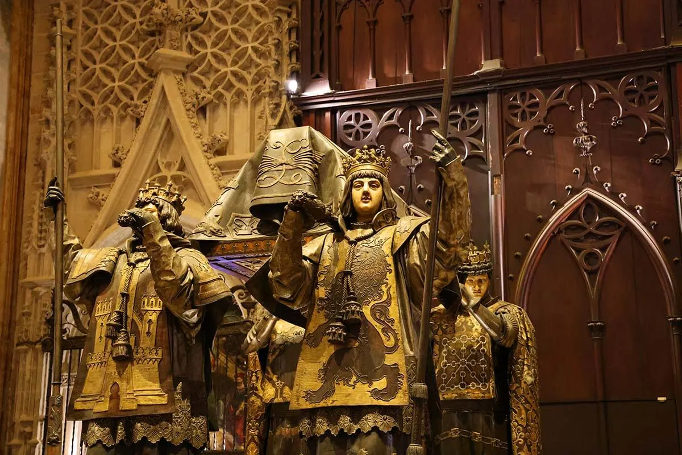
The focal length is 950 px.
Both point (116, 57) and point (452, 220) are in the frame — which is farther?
point (116, 57)

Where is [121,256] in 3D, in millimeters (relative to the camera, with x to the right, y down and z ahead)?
(-1051, 137, 4562)

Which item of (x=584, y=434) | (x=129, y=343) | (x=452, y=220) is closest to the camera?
(x=452, y=220)

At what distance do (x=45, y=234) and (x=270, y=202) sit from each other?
106 inches

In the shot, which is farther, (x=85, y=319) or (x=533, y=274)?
(x=85, y=319)

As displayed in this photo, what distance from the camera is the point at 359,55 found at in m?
6.89

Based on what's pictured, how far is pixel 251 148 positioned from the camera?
708 centimetres

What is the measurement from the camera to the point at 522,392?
15.8 feet

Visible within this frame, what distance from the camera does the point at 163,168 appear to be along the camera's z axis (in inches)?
285

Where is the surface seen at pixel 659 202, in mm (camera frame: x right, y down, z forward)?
(1956, -152, 5855)

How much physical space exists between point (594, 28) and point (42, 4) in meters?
4.43

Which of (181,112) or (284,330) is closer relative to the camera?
(284,330)

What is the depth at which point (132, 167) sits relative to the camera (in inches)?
284

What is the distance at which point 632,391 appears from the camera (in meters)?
5.63

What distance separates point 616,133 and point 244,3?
306 centimetres

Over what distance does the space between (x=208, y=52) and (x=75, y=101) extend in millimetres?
1165

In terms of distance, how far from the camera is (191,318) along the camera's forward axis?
14.0 feet

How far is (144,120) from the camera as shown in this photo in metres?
7.28

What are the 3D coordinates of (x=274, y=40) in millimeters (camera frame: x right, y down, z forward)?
(-504, -1410, 7203)

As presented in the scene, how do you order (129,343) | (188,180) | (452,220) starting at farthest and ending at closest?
1. (188,180)
2. (129,343)
3. (452,220)

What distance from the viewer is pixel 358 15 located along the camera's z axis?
6.98 meters

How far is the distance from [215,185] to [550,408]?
285 cm

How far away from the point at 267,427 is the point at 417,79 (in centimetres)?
295
